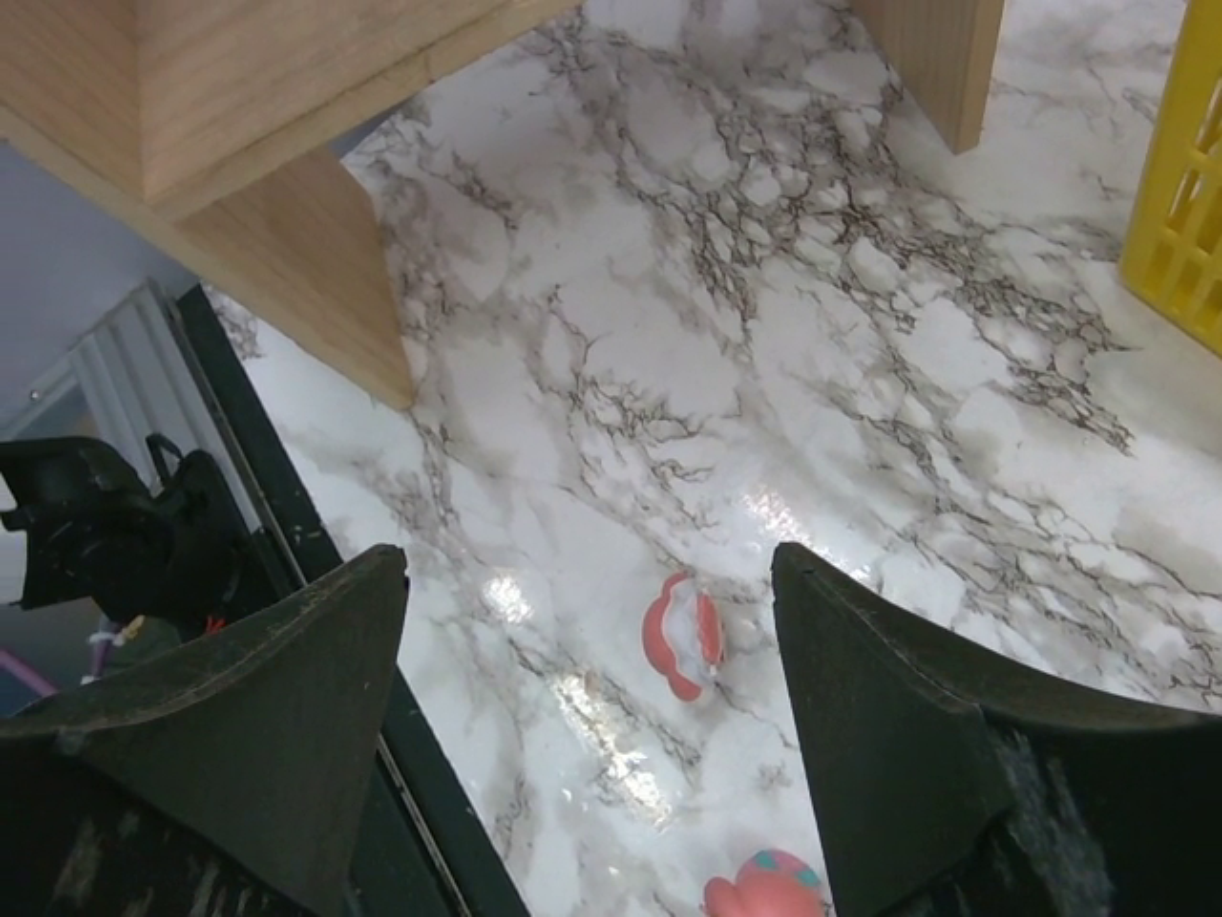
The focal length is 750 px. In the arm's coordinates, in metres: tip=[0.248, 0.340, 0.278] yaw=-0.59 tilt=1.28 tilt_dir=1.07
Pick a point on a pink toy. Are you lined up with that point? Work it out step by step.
Pink toy: at (680, 631)
Going straight down, the gripper lands at: (754, 690)
Gap right in the image ≈ -0.025 m
Gap up in the image ≈ 0.021 m
Image right, in the arm's axes = (cos(yaw), sin(yaw)) = (cos(-0.59), sin(-0.59)) = (0.831, -0.556)
Image up, in the arm's axes = (-sin(yaw), cos(yaw)) = (0.556, 0.831)
Move = gap right × image right + gap up × image up = -0.025 × (0.831, -0.556) + 0.021 × (0.556, 0.831) = (-0.009, 0.031) m
Target = tip + move = (0.248, 0.340) + (-0.009, 0.031) = (0.239, 0.371) m
Distance to move = √((-0.009)² + 0.031²) = 0.032 m
Lined up (within 0.02 m)? 0.032 ≥ 0.02, so no
